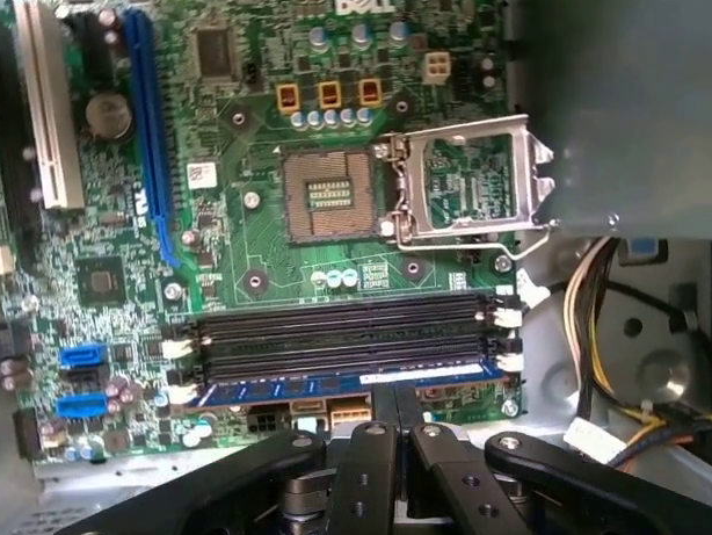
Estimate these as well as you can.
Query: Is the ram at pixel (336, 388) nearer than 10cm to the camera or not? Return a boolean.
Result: false
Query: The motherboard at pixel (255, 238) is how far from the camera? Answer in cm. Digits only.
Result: 21.5
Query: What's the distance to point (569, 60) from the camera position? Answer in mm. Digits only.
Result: 173
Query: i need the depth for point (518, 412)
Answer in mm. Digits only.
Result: 227
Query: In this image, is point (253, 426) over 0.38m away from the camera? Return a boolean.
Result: false
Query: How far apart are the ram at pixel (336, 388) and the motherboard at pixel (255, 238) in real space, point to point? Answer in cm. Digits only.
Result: 7.8
